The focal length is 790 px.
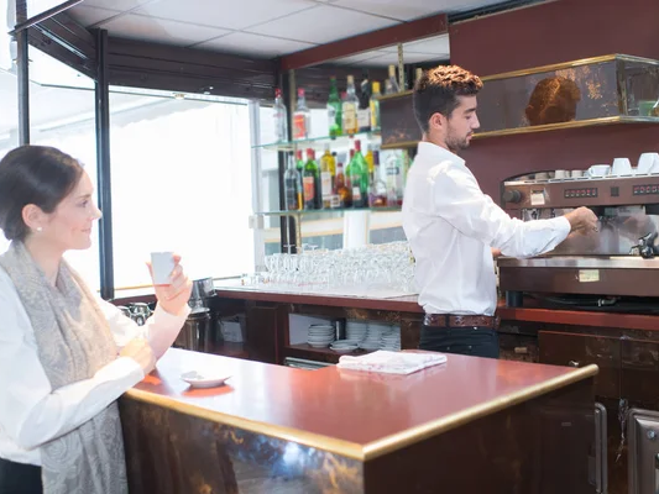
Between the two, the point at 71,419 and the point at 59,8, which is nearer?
the point at 71,419

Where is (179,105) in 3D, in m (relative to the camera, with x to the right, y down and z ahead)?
(-1.10, -1.04, 5.74)

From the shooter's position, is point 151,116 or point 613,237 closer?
point 613,237

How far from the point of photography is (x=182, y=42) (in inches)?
194

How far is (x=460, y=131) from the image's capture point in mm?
3002

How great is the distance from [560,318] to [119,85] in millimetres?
3025

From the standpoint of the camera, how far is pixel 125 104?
533 centimetres

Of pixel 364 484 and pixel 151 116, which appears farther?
pixel 151 116

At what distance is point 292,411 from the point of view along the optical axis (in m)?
1.63

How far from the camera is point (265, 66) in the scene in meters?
5.42

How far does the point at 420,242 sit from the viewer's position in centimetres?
300

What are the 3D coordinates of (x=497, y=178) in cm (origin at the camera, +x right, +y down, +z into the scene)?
(95, -39, 444)

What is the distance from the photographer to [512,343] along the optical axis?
3.23 meters

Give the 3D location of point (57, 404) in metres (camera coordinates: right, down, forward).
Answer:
(-0.59, 0.34, 1.70)

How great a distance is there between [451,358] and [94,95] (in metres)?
3.09

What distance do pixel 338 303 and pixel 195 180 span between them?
3.06 m

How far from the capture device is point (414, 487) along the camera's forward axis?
1475mm

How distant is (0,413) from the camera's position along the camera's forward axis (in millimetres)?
1694

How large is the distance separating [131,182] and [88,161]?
5.05 ft

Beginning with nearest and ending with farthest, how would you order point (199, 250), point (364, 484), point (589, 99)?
point (364, 484)
point (589, 99)
point (199, 250)

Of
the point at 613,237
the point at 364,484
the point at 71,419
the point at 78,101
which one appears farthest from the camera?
the point at 78,101

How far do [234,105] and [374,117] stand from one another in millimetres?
1263

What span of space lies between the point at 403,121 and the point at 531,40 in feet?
2.69
